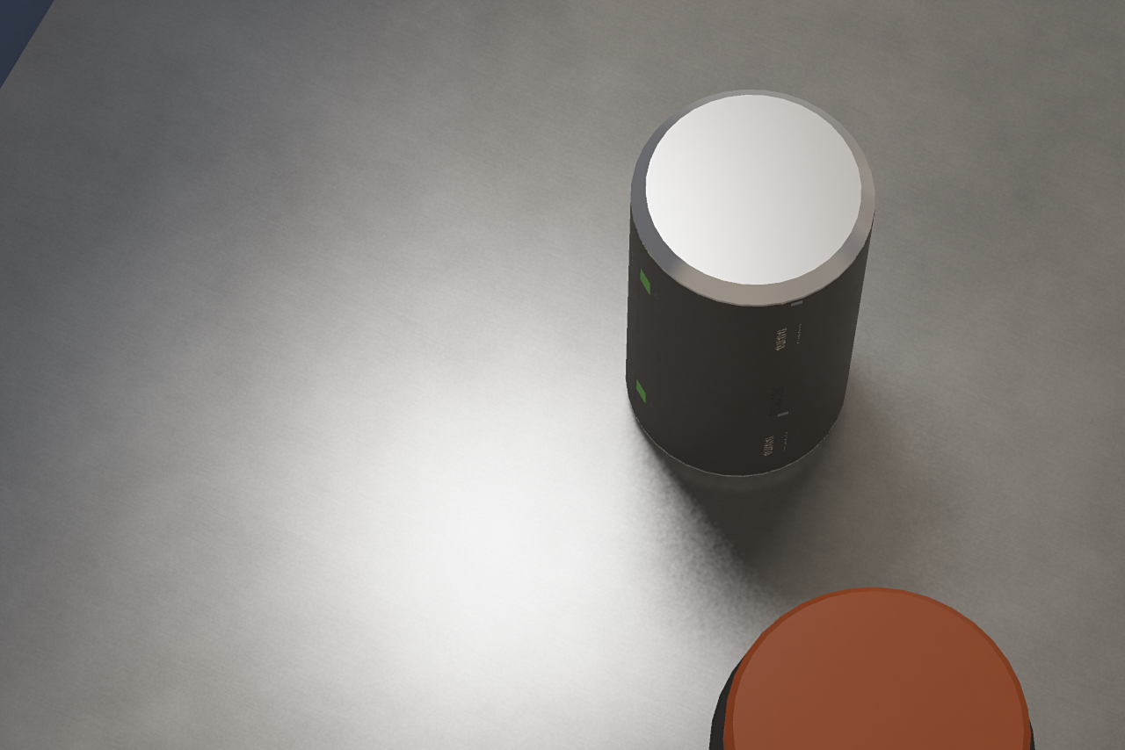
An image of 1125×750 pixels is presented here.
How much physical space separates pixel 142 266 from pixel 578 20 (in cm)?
15.9

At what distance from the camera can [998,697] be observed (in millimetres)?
917

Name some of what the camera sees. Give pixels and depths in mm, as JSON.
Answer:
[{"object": "can", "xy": [745, 279], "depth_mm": 952}]

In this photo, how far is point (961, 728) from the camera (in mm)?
913

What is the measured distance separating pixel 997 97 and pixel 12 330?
1.023 ft

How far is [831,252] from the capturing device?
0.956 meters

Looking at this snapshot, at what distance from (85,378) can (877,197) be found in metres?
0.248

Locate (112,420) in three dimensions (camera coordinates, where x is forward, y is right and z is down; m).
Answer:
(1.070, -0.134, 0.014)

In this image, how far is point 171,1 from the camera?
44.56 inches

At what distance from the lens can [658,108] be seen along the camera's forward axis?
1.115 meters

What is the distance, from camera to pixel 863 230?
0.961 m

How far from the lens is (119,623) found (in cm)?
104.2

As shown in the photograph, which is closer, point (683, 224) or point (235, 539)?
point (683, 224)

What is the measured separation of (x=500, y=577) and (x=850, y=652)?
6.15 inches

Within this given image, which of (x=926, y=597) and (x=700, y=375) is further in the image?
(x=700, y=375)

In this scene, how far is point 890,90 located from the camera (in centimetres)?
111.7

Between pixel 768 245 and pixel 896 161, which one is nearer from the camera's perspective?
pixel 768 245

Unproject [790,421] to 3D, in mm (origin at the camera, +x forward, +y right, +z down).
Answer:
(1028, 65, 13)
